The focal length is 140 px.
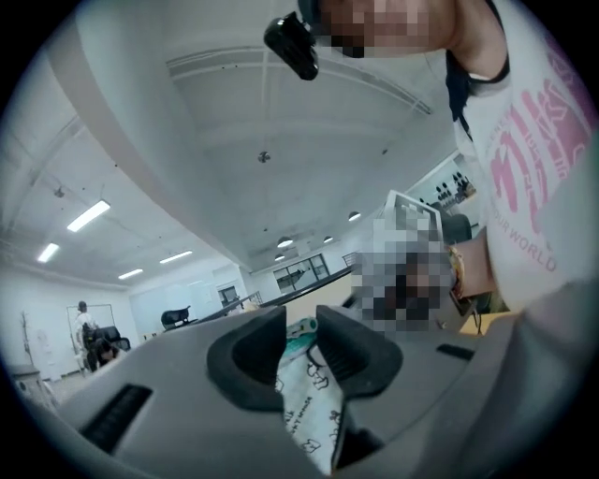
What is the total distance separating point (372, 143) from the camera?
3.207 meters

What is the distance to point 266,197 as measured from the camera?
3.804 meters

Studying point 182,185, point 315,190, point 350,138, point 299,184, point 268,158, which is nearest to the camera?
point 182,185

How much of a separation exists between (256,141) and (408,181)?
5.432m

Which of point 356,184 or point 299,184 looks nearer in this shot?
point 299,184

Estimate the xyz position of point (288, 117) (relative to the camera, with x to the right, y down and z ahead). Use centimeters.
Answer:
(-19.9, -211.0, 204.4)

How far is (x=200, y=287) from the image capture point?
4.106 meters

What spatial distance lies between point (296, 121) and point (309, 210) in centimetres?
340.9

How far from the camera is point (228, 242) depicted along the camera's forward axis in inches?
121.10

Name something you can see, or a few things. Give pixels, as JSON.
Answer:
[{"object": "pouch cloth", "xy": [304, 401]}]

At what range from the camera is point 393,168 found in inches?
160.22

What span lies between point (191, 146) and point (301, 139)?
2.049 meters

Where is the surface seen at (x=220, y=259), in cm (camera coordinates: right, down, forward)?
(-293.3, 84.5, 476.5)

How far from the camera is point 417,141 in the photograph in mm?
3028

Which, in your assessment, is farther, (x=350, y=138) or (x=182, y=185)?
(x=350, y=138)

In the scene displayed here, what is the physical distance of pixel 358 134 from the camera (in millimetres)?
2831

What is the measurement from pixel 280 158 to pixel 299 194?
1.484 metres

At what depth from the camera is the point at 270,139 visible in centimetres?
233.8
